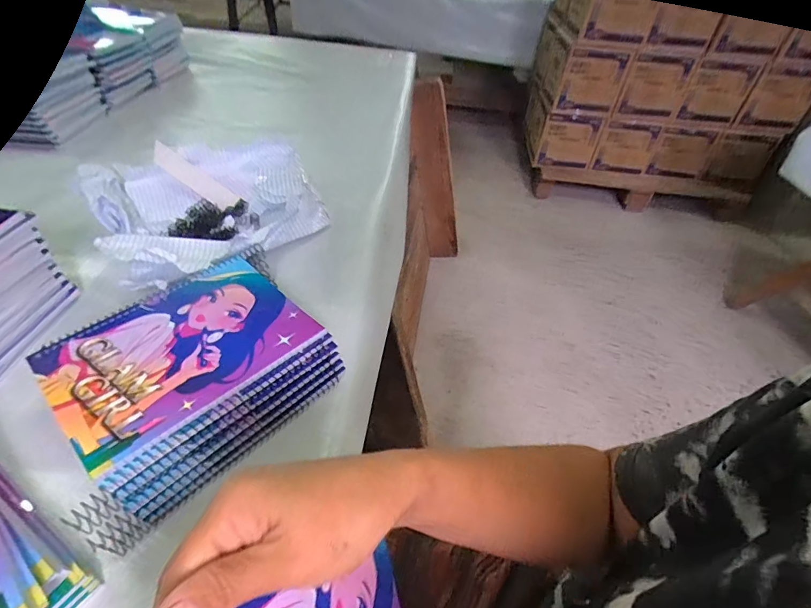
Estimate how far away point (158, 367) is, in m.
0.368
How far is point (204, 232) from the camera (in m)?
0.531
